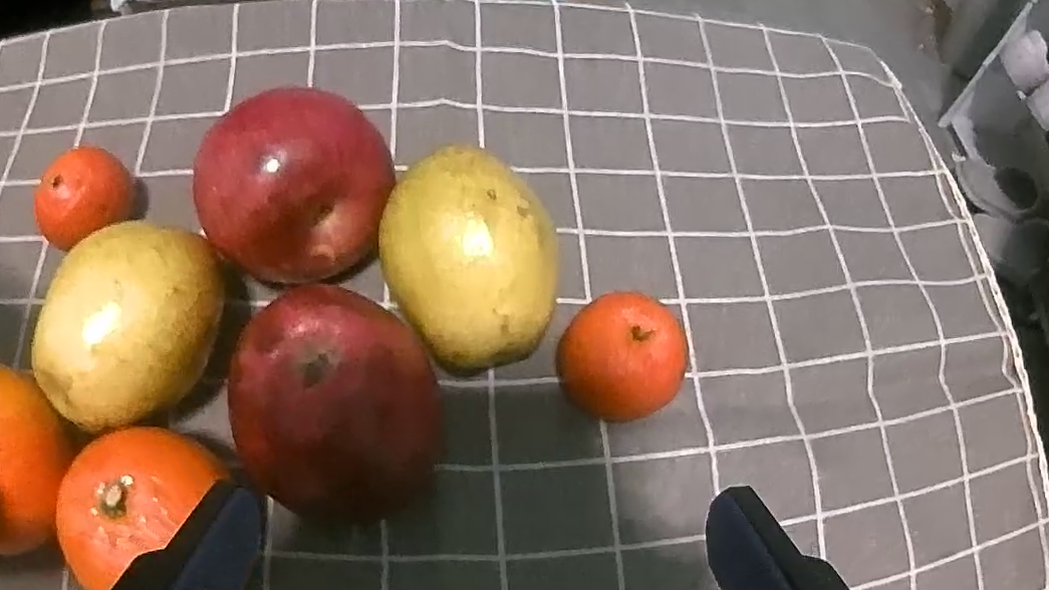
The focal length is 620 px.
Q: How far from the camera would you say the dark red apple located at (x=293, y=170) is in m? Leave out the unit.
A: 0.19
Q: What distance separates the fruit located at (x=125, y=328) from the camera in m? Leave out the unit.
A: 0.16
Q: For my lab report, what is the width of the orange located at (x=621, y=351) in m? Leave out the unit.
A: 0.04
Q: Can you tell how far the orange located at (x=621, y=351) is from the camera in m? Leave out the unit.
A: 0.20
